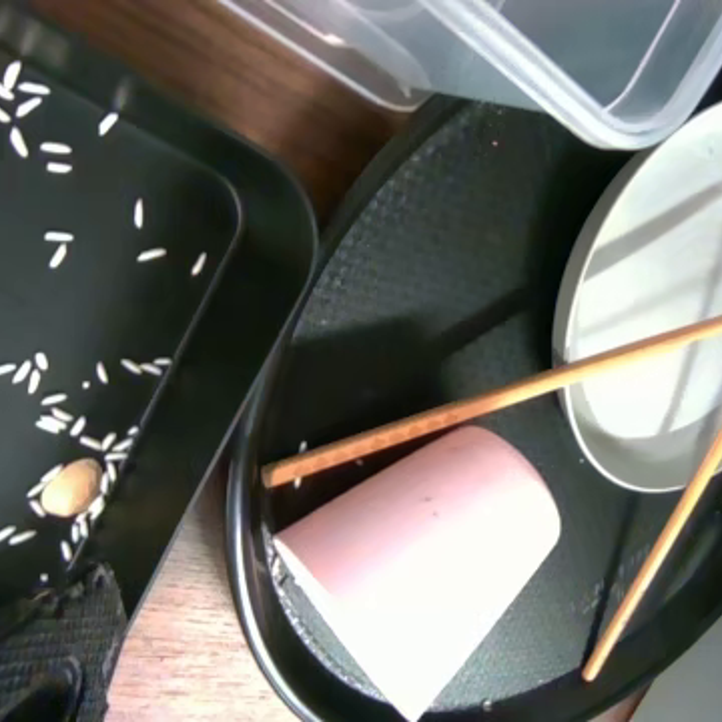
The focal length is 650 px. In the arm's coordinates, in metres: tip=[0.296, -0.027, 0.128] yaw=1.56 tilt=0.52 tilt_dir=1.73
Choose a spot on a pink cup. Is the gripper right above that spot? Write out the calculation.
Pink cup: at (412, 558)
Spot straight below the gripper: (259, 370)
Gap right in the picture ≈ 0.038 m
Gap up in the picture ≈ -0.066 m
Picture right, in the arm's axes = (cos(yaw), sin(yaw)) = (cos(1.56), sin(1.56)) = (0.011, 1.000)
Picture up, in the arm's axes = (-sin(yaw), cos(yaw)) = (-1.000, 0.011)
Move = gap right * picture right + gap up * picture up = 0.038 * (0.011, 1.000) + (-0.066) * (-1.000, 0.011) = (0.066, 0.037) m
Goal = tip + move = (0.296, -0.027) + (0.066, 0.037) = (0.362, 0.010) m
Distance to move = sqrt(0.066^2 + 0.037^2) = 0.076 m
Lined up (within 0.02 m)? 0.076 >= 0.02, so no
